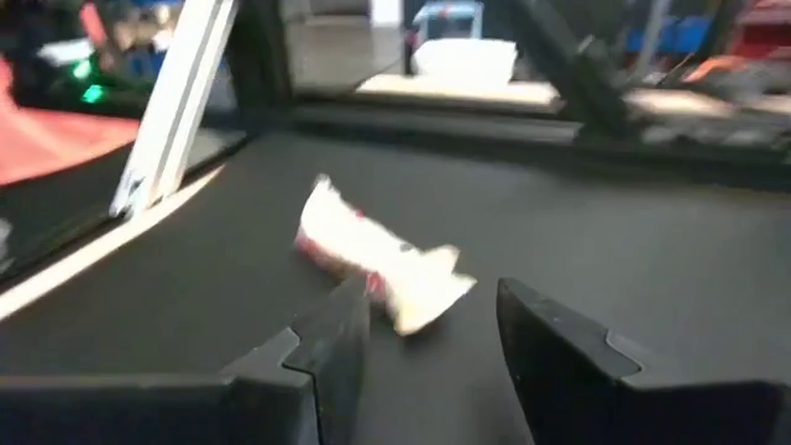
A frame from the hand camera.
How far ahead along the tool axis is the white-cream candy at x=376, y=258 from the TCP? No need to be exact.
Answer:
1 inch or so.
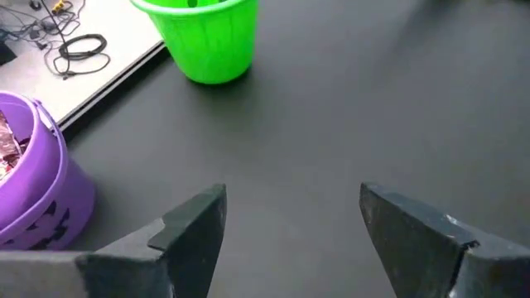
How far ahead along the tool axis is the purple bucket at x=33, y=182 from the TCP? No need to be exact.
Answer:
4 inches or so.
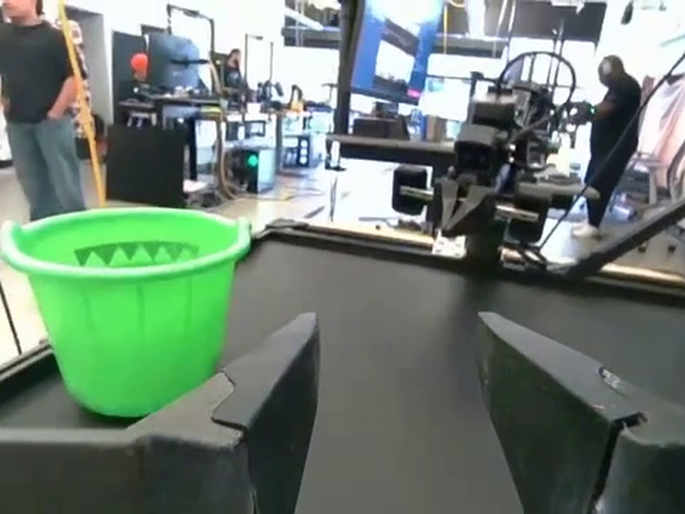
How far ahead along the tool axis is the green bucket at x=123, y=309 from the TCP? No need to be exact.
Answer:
7 inches or so.
